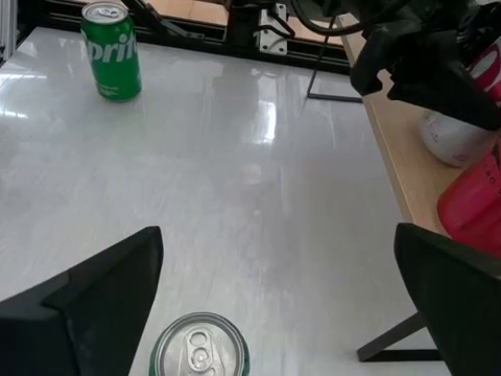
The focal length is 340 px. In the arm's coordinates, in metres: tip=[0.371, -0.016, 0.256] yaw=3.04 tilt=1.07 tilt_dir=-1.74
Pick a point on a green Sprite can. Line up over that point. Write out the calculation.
Green Sprite can: pixel (199, 346)
Going straight down, the gripper lands at: (236, 360)
Offset right in the image: about -0.024 m
Offset up in the image: about 0.007 m
Image right, in the arm's axes = (cos(yaw), sin(yaw)) = (cos(3.04), sin(3.04)) = (-0.995, 0.101)
Image up, in the arm's axes = (-sin(yaw), cos(yaw)) = (-0.101, -0.995)
Move = offset right * image right + offset up * image up = -0.024 * (-0.995, 0.101) + 0.007 * (-0.101, -0.995) = (0.023, -0.009) m
Goal = tip + move = (0.371, -0.016) + (0.023, -0.009) = (0.394, -0.025) m
Length of the move = sqrt(0.023^2 + (-0.009)^2) = 0.025 m
Lined up already (within 0.02 m)? 0.025 >= 0.02, so no
